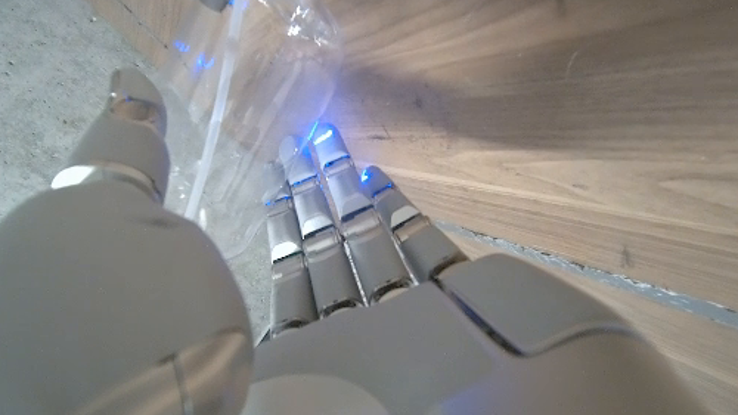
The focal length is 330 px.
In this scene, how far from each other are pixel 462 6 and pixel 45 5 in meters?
0.770

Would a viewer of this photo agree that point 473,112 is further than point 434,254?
Yes

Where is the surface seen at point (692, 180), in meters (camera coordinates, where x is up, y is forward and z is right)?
(0.008, 0.143, 0.122)

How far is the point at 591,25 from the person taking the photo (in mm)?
120

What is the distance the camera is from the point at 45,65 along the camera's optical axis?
21.75 inches

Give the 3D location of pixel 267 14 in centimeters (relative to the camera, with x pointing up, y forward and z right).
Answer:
(6.8, 12.8, -4.0)

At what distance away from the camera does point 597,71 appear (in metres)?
0.131

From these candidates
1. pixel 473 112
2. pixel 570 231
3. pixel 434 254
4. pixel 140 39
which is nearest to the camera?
pixel 434 254

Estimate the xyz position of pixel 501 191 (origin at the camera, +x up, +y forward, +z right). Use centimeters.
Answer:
(0.9, 23.0, 8.5)

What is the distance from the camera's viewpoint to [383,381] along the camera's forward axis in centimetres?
6.0

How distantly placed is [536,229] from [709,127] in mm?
124

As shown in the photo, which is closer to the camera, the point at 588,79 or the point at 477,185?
the point at 588,79

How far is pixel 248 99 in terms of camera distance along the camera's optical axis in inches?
5.22

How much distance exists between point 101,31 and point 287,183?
2.346 ft

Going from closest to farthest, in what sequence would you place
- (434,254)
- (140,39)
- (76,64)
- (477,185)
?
(434,254)
(477,185)
(140,39)
(76,64)

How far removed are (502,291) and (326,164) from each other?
0.319ft

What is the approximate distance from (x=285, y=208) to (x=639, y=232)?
177mm

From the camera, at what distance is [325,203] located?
0.140m

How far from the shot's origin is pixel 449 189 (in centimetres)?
27.5

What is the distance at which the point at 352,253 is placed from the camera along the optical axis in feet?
0.387

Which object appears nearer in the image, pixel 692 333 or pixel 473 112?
pixel 473 112

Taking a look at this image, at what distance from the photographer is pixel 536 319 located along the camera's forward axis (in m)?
0.067
